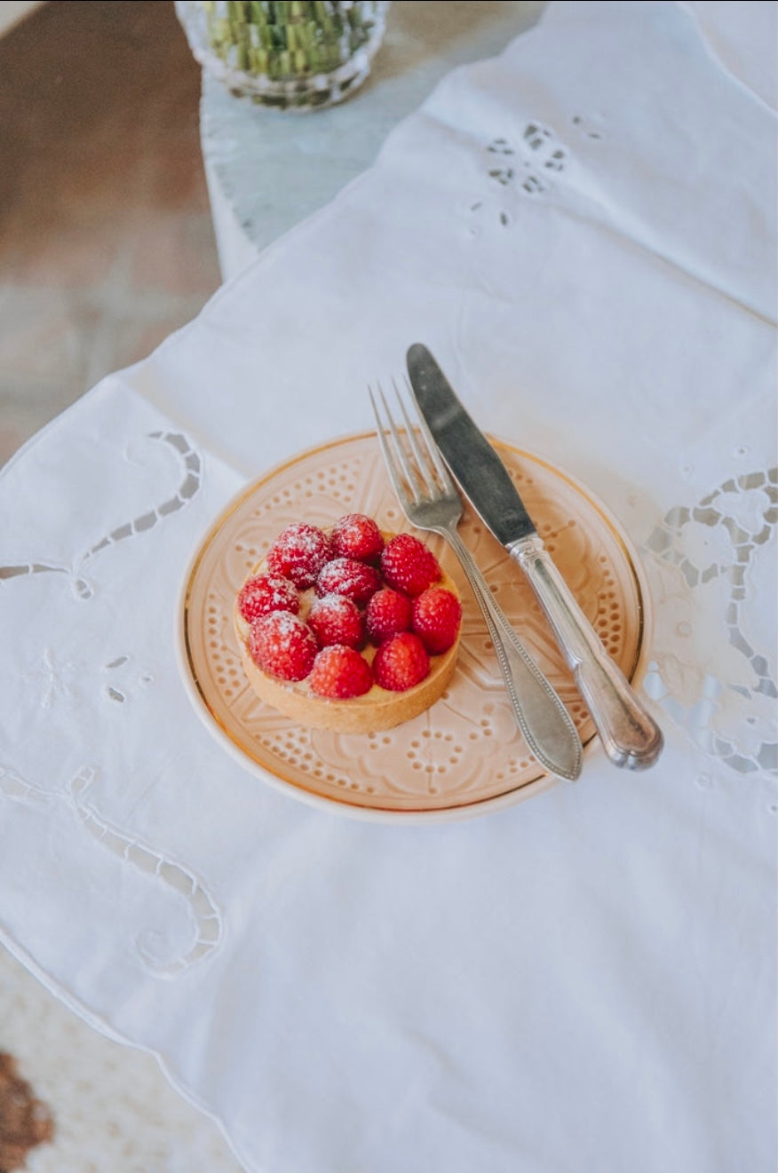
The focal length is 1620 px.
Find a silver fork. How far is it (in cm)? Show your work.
Position in the image: (445, 518)
Edges: (378, 387), (572, 778)
Span in the image = √((572 − 378)² + (778 − 387)²) = 436 px
True span ≈ 18.0 cm
Depth = focal length × true span ÷ span in the image = 1620 × 18.0 ÷ 436 = 66.9 cm
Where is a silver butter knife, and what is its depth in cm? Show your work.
Position in the image: (537, 568)
Edges: (411, 346), (650, 764)
Span in the image = √((650 − 411)² + (764 − 346)²) = 482 px
True span ≈ 20.4 cm
Depth = focal length × true span ÷ span in the image = 1620 × 20.4 ÷ 482 = 68.6 cm
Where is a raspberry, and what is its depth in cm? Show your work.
Position in the image: (283, 645)
Edges: (258, 620), (307, 673)
Span in the image = √((307 − 258)² + (673 − 620)²) = 72 px
True span ≈ 2.9 cm
Depth = focal length × true span ÷ span in the image = 1620 × 2.9 ÷ 72 = 65.2 cm
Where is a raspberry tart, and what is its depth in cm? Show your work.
Position in the image: (349, 627)
Edges: (236, 603), (456, 647)
Span in the image = √((456 − 236)² + (647 − 603)²) = 224 px
True span ≈ 9.0 cm
Depth = focal length × true span ÷ span in the image = 1620 × 9.0 ÷ 224 = 65.1 cm
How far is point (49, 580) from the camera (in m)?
0.72
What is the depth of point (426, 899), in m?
0.64
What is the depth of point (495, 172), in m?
0.90
